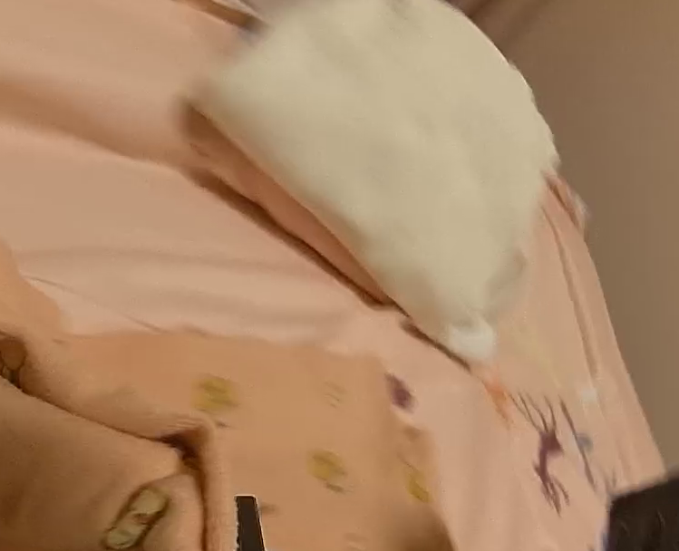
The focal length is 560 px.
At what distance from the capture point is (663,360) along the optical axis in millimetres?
1017

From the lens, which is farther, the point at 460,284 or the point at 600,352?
the point at 600,352

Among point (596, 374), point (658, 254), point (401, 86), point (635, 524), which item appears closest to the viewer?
point (635, 524)

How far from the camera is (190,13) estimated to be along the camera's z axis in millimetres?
374

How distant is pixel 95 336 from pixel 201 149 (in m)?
0.172

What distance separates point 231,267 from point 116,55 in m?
0.160

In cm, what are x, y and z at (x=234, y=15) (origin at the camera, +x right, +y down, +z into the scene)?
(-7.2, -20.8, 40.3)

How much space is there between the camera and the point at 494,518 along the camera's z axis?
342mm

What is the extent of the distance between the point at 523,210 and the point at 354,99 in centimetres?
16.7

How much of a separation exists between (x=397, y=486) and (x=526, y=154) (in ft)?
0.947

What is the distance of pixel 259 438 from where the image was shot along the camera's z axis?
0.828 ft

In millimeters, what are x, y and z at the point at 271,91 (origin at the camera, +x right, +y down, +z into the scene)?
(-37, -115, 331)

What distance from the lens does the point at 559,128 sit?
1284 millimetres

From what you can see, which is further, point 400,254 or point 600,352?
point 600,352

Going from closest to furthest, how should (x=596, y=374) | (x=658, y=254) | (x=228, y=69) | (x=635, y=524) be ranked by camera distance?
(x=635, y=524), (x=228, y=69), (x=596, y=374), (x=658, y=254)

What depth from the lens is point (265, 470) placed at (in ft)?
0.796

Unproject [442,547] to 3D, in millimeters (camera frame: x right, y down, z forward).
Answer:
(64, 147, 281)

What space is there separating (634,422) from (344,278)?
503 millimetres

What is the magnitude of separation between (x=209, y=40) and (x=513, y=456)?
388 mm

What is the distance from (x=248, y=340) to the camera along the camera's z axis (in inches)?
11.60

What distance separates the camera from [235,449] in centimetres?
23.9

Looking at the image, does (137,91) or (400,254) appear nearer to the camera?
(137,91)

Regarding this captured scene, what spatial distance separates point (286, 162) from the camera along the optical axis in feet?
1.140
